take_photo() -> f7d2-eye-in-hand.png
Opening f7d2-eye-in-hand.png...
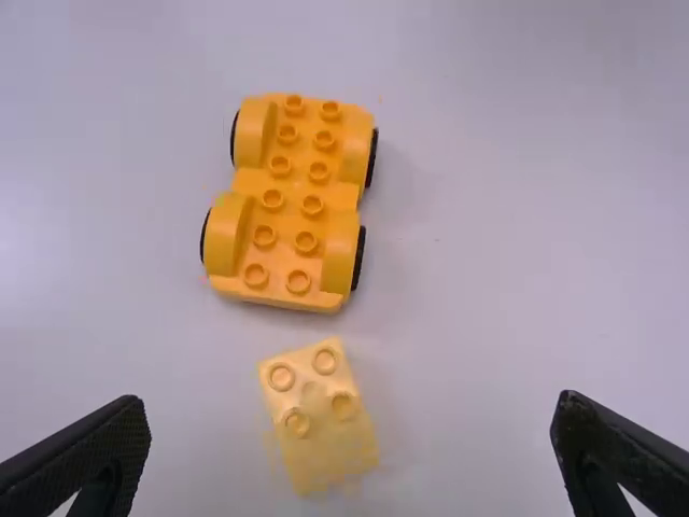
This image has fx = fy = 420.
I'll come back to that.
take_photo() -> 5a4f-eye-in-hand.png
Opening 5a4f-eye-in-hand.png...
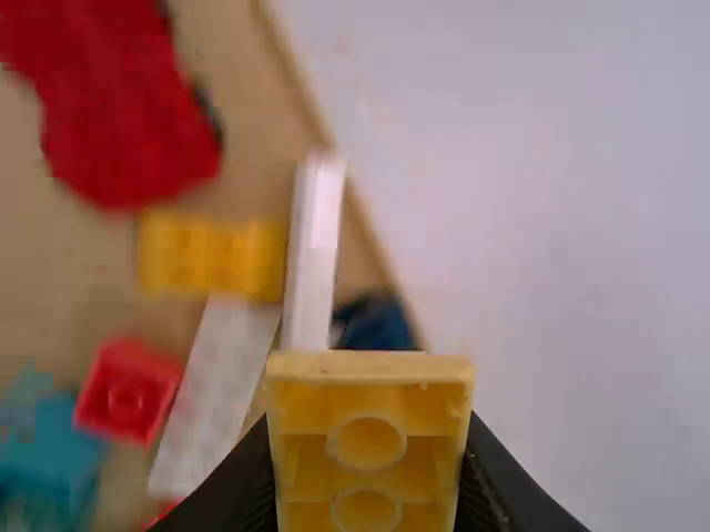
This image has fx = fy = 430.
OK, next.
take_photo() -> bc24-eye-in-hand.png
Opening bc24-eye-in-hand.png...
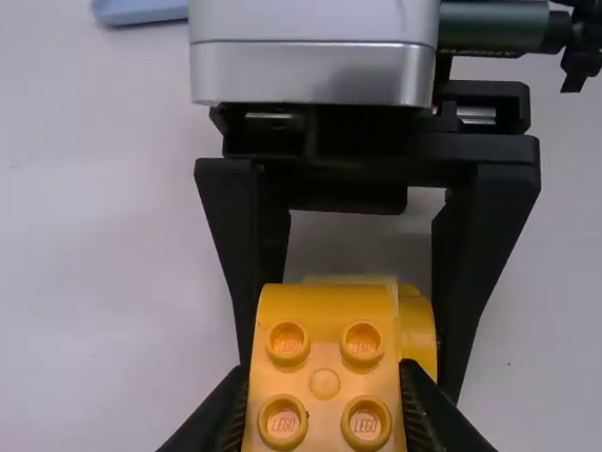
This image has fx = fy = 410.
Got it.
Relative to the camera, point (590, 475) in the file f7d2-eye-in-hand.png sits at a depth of 82 millimeters.
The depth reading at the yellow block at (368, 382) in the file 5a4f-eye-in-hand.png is 66 millimeters.
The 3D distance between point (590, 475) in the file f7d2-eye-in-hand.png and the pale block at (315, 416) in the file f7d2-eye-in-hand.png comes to 89 millimeters.
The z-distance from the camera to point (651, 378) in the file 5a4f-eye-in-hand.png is 234 millimeters.
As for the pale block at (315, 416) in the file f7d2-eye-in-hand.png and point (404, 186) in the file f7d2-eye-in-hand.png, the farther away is point (404, 186) in the file f7d2-eye-in-hand.png.
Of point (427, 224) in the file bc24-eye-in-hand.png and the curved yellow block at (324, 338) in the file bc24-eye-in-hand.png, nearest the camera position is the curved yellow block at (324, 338) in the file bc24-eye-in-hand.png.
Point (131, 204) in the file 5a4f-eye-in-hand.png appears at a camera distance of 170 millimeters.
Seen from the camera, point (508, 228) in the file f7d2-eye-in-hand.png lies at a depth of 198 millimeters.
